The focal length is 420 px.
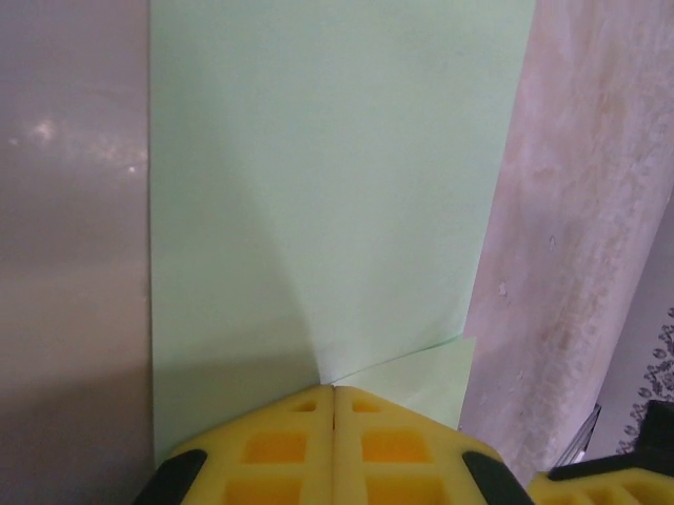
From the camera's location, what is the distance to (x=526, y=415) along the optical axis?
0.836 ft

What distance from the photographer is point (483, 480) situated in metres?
0.057

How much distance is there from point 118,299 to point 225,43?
37 millimetres

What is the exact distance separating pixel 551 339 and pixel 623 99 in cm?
13.7

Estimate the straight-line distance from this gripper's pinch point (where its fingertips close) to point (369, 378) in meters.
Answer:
0.014

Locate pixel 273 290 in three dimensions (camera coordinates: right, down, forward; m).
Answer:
(-0.010, 0.006, 0.074)

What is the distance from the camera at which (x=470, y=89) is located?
4.03 inches

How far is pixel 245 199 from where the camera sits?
64mm

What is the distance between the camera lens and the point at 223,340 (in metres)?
0.069

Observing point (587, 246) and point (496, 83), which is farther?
point (587, 246)

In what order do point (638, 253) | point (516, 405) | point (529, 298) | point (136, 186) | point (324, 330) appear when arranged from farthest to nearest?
point (638, 253), point (516, 405), point (529, 298), point (324, 330), point (136, 186)

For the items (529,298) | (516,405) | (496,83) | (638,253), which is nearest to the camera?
(496,83)

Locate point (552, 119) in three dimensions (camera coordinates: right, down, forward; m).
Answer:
(0.080, -0.049, 0.148)

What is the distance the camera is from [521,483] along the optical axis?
31.3 cm

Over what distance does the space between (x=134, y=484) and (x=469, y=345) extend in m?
0.118

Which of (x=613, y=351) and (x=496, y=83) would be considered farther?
(x=613, y=351)

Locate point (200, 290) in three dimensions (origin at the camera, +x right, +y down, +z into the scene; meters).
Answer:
(-0.020, 0.005, 0.063)

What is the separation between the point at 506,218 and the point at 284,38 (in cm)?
10.7

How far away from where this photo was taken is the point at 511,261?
0.158 metres

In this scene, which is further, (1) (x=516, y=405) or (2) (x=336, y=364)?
(1) (x=516, y=405)

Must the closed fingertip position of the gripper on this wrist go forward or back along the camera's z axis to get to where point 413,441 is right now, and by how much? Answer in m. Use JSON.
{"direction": "back", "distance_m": 0.023}

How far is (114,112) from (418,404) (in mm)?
117

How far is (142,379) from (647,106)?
1.064 ft

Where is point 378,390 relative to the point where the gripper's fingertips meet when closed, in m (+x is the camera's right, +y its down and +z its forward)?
(0.012, 0.001, 0.016)

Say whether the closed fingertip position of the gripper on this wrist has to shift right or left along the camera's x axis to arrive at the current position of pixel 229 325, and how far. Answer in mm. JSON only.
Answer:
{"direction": "left", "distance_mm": 18}

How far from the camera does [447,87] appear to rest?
0.095 meters

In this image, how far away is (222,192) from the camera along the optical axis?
61mm
